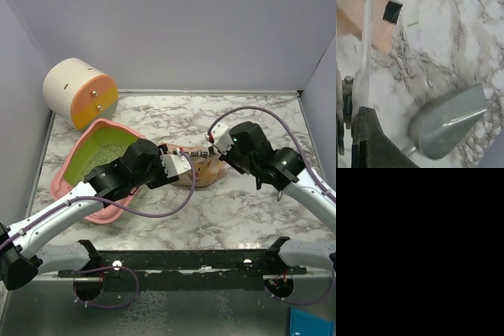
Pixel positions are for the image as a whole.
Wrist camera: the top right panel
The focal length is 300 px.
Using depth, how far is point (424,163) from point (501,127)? 173 millimeters or so.
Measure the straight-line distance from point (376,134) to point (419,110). About 351 millimeters apart.
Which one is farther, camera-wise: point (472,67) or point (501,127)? Point (501,127) is further away.
